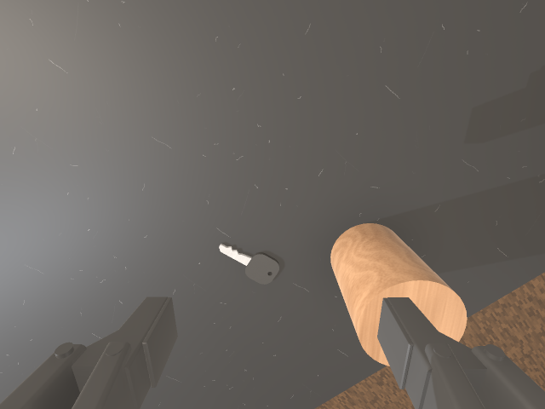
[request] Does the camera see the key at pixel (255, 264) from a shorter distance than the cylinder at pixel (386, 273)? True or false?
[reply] false
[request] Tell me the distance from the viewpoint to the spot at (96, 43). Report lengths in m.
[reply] approx. 0.187 m
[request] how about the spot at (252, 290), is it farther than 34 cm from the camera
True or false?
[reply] false
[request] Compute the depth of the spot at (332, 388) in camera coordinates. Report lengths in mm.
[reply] approx. 280 mm
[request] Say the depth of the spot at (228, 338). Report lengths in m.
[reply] approx. 0.262 m
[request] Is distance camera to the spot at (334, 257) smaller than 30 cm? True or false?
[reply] true
